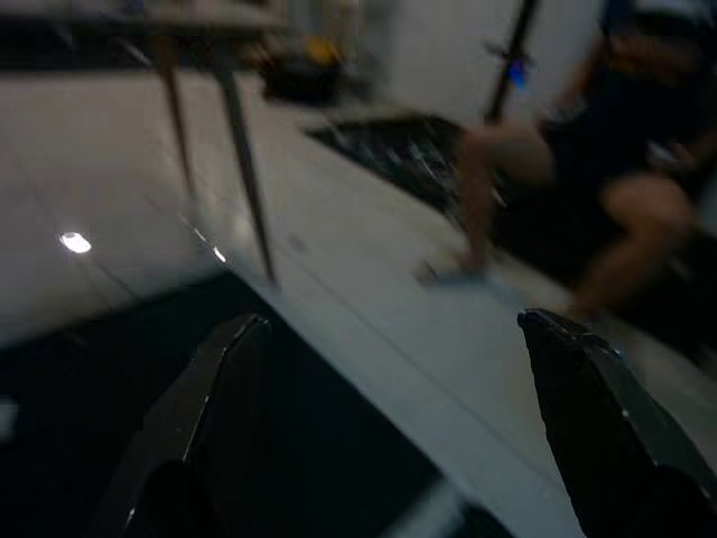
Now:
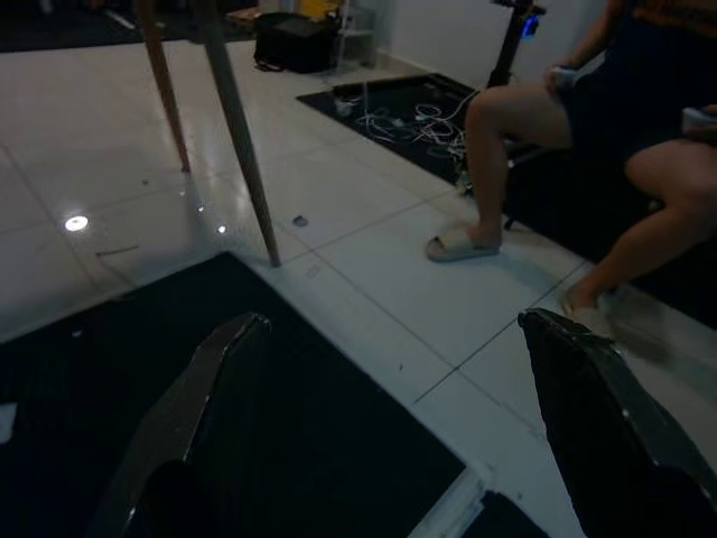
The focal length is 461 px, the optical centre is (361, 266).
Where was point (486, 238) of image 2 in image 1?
[474, 265]
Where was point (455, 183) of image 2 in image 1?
[447, 214]
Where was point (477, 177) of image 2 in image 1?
[468, 210]
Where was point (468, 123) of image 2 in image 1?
[461, 160]
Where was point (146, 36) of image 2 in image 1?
[163, 68]
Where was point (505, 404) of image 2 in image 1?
[488, 421]
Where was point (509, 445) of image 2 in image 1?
[490, 460]
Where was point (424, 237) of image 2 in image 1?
[414, 262]
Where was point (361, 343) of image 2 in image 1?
[351, 359]
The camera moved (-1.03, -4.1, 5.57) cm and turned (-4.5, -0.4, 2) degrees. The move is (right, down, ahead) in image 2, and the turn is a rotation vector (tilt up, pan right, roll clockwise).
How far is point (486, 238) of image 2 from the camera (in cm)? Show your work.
Match in image 1: (474, 265)
Lens distortion: small
Corrected for the turn = (474, 265) rotated by (4.5, 0.4, -2) degrees = (477, 225)
Shift in y = 225 - 238 = -13 px
Pixels from centre = 225 - 266 = -41 px
Depth = (focal length * move down - pixels from centre * move ahead) / shift = (461 * (-4.1) - (-41) * 5.57) / (-13) = (-1890.1 - (-228.37)) / (-13) = -1661.73 / (-13) = 127.8 cm
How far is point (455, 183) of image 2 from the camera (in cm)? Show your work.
Match in image 1: (447, 214)
Lens distortion: small
Corrected for the turn = (447, 214) rotated by (4.5, 0.4, -2) degrees = (449, 174)
Shift in y = 174 - 183 = -9 px, too small to triangulate
Estimated depth: about 166.1 cm
